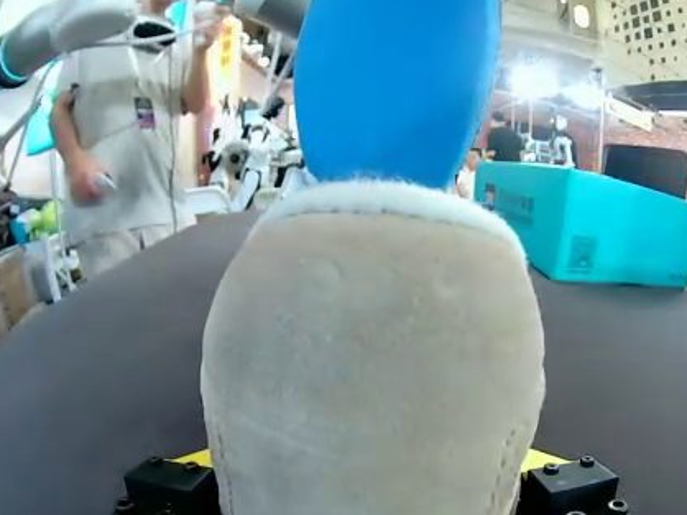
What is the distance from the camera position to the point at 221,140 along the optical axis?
4.17 m

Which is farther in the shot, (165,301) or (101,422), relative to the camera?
(165,301)

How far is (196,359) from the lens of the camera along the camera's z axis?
225mm

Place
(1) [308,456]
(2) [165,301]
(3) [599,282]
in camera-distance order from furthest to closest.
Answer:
(3) [599,282], (2) [165,301], (1) [308,456]

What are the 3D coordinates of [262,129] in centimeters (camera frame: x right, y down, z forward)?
(-76.0, -120.8, 301.8)

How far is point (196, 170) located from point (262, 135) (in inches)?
64.08

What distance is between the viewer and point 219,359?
5.5 cm

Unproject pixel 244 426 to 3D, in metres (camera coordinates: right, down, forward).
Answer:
(-0.017, 0.028, 0.051)

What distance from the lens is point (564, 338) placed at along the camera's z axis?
0.24m

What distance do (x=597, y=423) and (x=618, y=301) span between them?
0.24 m

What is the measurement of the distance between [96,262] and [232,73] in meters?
4.73

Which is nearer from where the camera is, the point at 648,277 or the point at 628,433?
the point at 628,433

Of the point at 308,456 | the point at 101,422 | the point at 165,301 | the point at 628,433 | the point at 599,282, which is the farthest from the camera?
the point at 599,282

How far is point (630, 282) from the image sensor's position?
359mm

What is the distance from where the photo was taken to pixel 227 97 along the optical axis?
4412 millimetres

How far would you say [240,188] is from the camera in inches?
132.39

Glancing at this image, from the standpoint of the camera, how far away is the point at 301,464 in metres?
0.05

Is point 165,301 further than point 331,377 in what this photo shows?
Yes

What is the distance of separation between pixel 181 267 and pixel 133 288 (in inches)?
3.37

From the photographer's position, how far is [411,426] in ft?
0.15

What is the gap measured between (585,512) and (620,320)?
0.31 metres

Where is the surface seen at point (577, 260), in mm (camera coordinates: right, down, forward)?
(286, -7, 358)

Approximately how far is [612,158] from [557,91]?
1.52 metres
